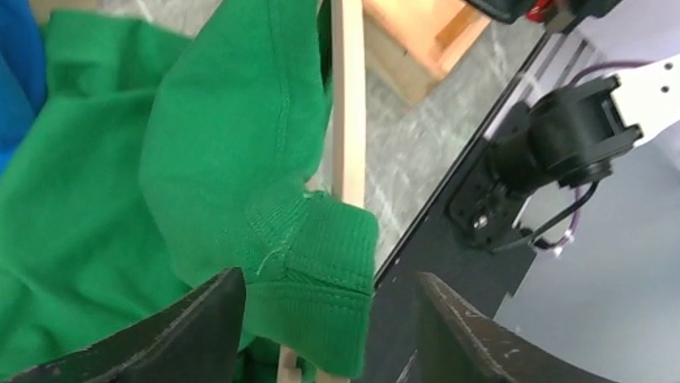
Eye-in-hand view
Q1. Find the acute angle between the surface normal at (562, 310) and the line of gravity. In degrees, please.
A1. 0

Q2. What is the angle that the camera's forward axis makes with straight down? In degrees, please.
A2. 32

